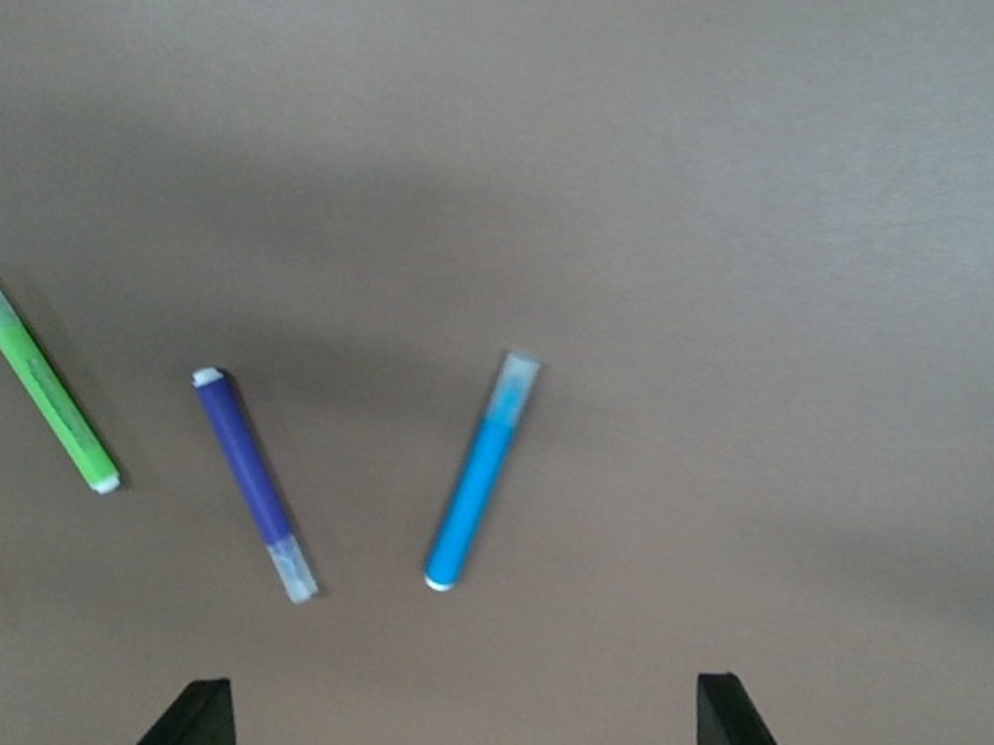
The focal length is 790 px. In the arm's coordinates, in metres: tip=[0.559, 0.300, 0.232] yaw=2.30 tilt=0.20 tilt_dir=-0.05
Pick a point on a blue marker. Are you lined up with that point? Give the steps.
Blue marker: at (520, 368)
Spot straight below the gripper: (557, 403)
Error right in the image: about -0.017 m
Error up in the image: about 0.018 m
Image right, in the arm's axes = (cos(yaw), sin(yaw)) = (cos(2.30), sin(2.30)) = (-0.666, 0.746)
Image up, in the arm's axes = (-sin(yaw), cos(yaw)) = (-0.746, -0.666)
Move = error right * image right + error up * image up = -0.017 * (-0.666, 0.746) + 0.018 * (-0.746, -0.666) = (-0.002, -0.025) m
Goal = tip + move = (0.559, 0.300) + (-0.002, -0.025) = (0.557, 0.275) m
Length of the move = sqrt((-0.002)^2 + (-0.025)^2) = 0.025 m
Lined up (within 0.02 m)? 0.025 >= 0.02, so no
